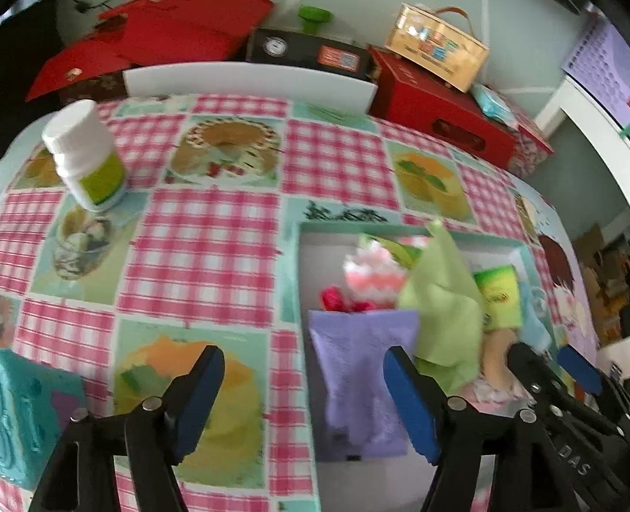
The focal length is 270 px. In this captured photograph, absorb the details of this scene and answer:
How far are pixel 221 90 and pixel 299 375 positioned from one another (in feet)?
1.33

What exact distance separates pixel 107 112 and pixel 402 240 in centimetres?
41.9

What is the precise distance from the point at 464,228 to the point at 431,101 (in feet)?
0.91

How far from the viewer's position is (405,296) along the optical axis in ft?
0.58

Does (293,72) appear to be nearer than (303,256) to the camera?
No

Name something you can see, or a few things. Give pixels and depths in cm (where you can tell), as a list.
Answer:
- purple cloth (360,374): 13.9 cm
- shallow teal box (321,260): 21.6 cm
- green cloth (444,304): 17.4 cm
- checked tablecloth (207,251): 20.4 cm
- white bottle (84,154)

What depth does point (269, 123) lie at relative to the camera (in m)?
0.29

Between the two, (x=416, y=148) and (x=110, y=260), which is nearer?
(x=110, y=260)

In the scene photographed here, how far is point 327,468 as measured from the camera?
0.14m

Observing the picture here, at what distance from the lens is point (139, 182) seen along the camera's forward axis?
0.22 metres

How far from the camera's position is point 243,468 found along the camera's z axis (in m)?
0.13

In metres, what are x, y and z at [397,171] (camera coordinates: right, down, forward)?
(0.098, -0.102, 0.301)

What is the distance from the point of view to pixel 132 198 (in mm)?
212

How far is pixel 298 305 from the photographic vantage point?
0.17 meters

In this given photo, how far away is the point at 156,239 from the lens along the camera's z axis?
198 mm

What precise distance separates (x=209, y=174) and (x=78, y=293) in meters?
0.17

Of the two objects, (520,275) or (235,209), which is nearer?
(235,209)

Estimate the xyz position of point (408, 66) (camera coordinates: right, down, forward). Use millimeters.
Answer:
(205, -412, 451)
